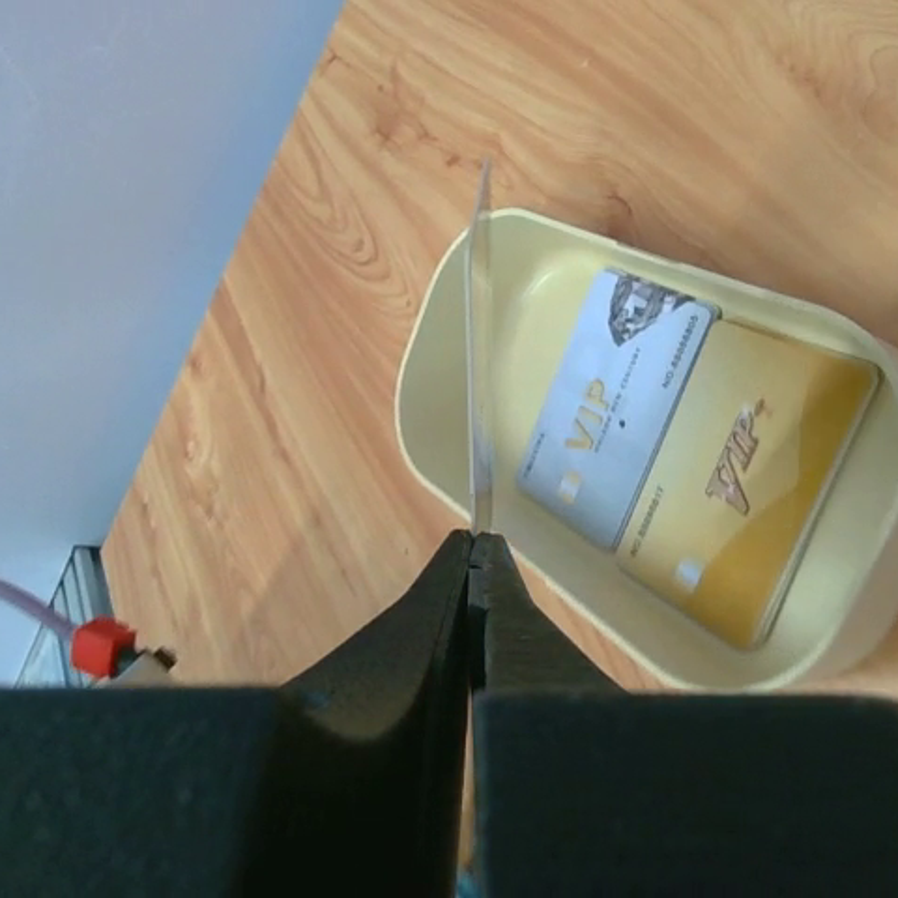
For horizontal centring in the image, the tray at (x=889, y=534) has to move to the left.
Relative to the yellow card at (x=773, y=403), the tray at (x=889, y=534) is, in the camera's directions, 0.007 m to the right, 0.032 m down and 0.058 m back.
